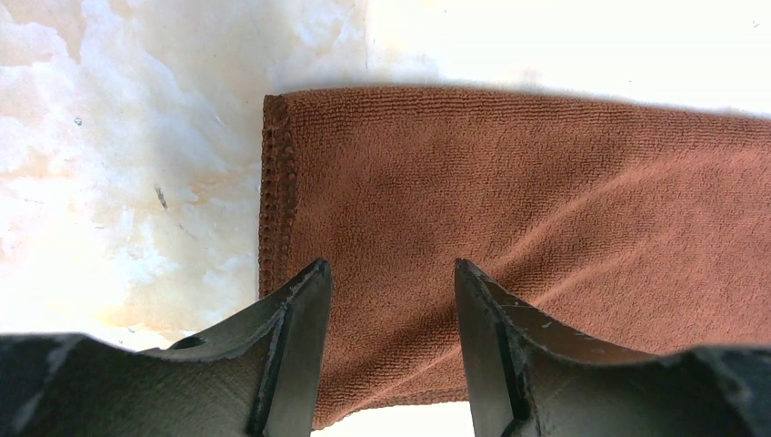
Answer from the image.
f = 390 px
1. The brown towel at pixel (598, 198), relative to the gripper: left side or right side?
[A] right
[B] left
A
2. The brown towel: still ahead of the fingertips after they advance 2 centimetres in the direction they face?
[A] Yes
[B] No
A
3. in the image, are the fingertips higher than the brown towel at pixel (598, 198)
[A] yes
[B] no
B
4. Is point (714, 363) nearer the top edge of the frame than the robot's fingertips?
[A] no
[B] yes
A
